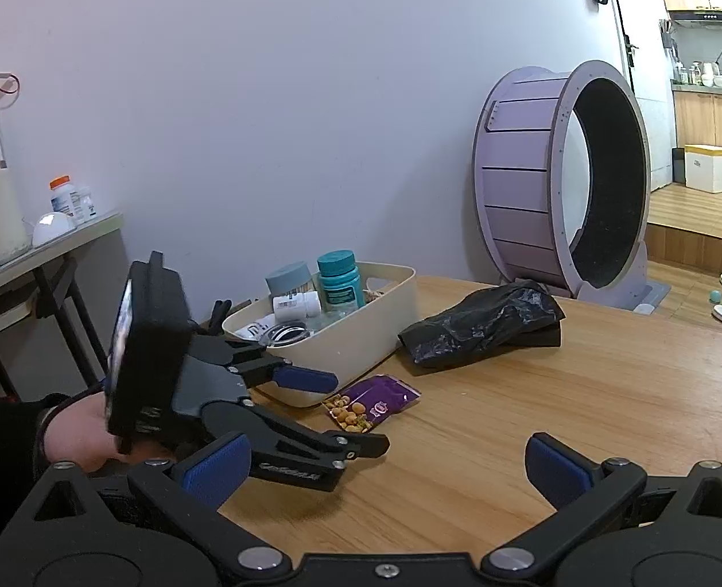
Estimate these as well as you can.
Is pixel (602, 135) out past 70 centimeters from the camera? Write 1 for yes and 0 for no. 1
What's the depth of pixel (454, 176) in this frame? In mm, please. About 1296 millimeters from the camera.
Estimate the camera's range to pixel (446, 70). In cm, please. That's 118.4 centimeters.
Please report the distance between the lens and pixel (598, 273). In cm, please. It's 134.7 centimeters away.
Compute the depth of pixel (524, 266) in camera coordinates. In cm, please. Around 122.0 centimeters.
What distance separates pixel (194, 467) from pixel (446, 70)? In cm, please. It's about 134.9 centimeters.
